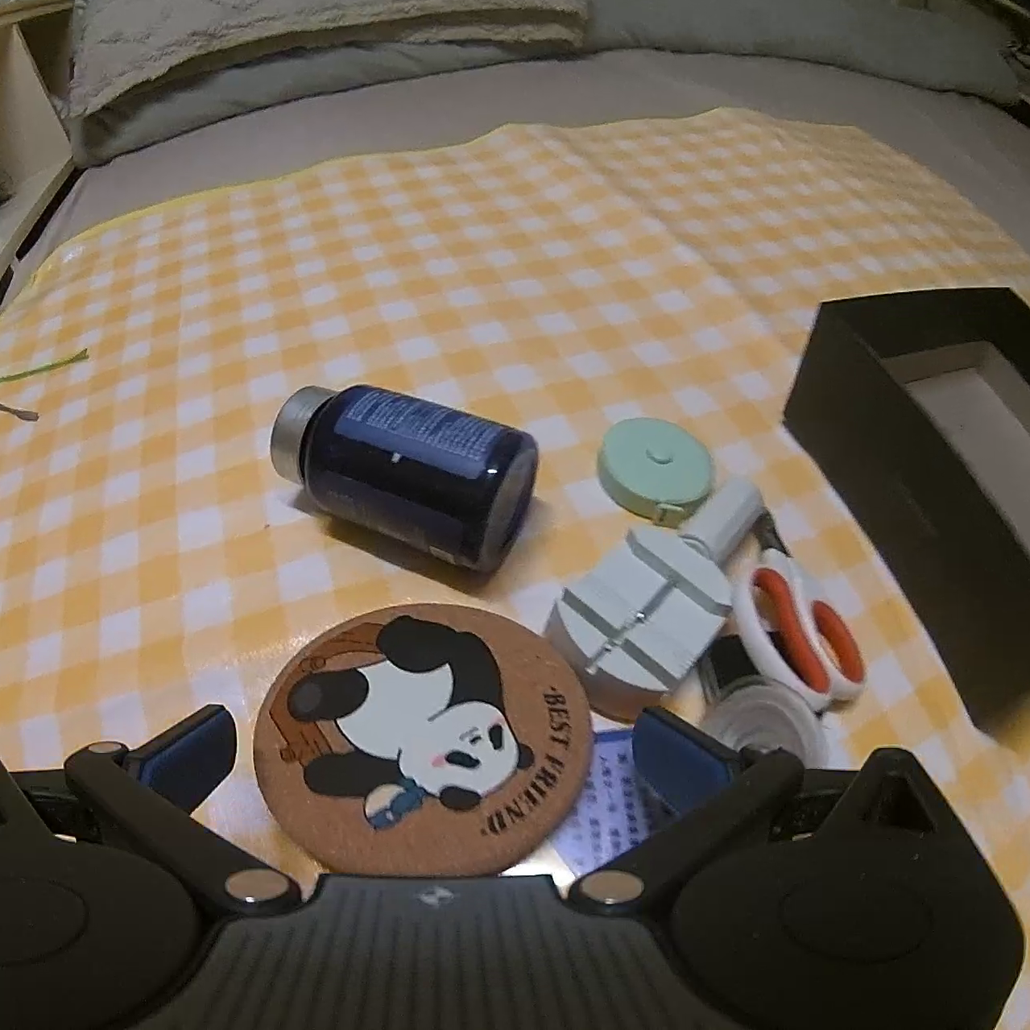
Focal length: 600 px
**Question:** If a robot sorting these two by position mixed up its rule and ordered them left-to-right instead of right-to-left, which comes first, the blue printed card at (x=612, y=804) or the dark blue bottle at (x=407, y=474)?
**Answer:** The dark blue bottle.

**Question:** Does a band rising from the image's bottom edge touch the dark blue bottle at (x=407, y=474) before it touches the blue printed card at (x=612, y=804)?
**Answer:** No.

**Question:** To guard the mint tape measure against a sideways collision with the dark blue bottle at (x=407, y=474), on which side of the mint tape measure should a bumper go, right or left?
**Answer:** Left.

